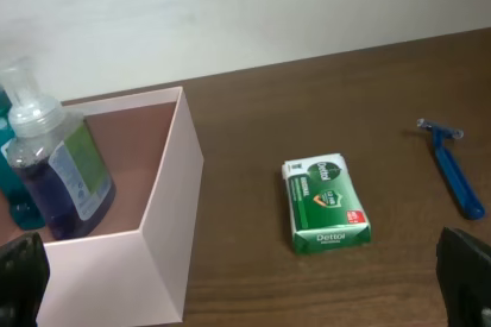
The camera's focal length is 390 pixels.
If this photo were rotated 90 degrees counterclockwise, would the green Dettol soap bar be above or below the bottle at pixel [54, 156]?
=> above
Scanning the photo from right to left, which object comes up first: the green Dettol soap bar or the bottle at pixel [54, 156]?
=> the green Dettol soap bar
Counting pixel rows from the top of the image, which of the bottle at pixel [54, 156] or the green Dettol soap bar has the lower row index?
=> the bottle
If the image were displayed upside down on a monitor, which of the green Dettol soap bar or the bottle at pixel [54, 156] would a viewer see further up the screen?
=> the green Dettol soap bar
